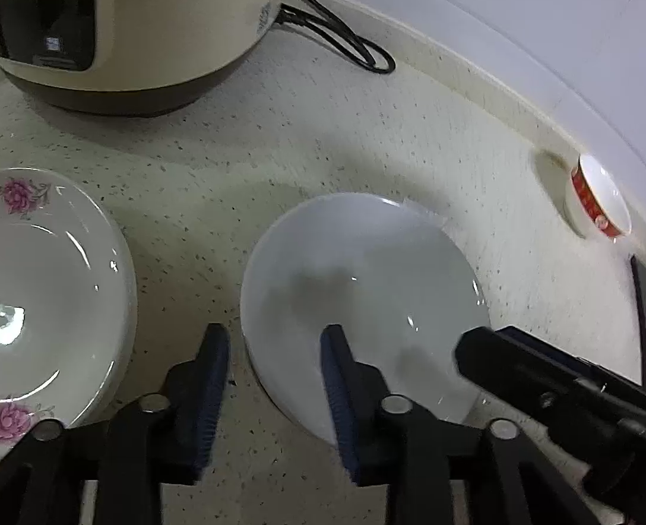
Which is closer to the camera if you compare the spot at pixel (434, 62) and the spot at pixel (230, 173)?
The spot at pixel (230, 173).
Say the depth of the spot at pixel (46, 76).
0.152 m.
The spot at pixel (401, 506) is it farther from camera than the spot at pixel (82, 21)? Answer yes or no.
No.
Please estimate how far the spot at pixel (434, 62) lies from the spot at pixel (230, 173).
0.300 m.
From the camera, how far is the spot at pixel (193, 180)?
0.205 m.
